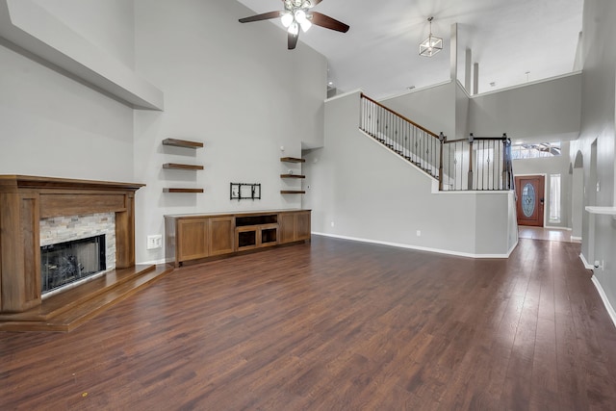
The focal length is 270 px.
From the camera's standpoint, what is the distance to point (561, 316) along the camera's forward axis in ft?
8.78

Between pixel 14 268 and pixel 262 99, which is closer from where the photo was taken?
pixel 14 268

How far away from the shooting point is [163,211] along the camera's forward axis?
15.2 ft

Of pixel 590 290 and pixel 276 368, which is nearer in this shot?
pixel 276 368

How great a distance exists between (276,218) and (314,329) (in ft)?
12.2

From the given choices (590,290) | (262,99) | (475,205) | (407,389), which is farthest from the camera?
(262,99)

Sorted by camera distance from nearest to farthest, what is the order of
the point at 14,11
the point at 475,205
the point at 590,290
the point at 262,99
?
the point at 14,11 < the point at 590,290 < the point at 475,205 < the point at 262,99

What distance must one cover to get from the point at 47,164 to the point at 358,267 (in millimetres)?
4167

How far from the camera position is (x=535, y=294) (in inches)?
130

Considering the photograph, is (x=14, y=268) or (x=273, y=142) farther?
(x=273, y=142)

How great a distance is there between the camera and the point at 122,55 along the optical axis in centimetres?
392

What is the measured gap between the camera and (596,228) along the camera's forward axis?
12.4 feet

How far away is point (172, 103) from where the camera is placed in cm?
467

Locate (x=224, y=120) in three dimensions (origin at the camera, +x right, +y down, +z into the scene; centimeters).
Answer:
(-165, -167, 543)

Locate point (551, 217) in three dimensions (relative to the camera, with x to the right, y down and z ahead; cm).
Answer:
(868, 41, 977)

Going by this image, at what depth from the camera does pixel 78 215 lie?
3166 mm

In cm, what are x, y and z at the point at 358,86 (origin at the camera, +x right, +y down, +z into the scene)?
(186, -439, 1010)

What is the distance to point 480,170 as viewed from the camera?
812cm

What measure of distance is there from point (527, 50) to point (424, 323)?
8.69 metres

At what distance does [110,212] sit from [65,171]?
27.2 inches

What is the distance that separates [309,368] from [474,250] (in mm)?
4501

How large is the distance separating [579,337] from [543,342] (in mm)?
371

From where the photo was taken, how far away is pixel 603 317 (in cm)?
264
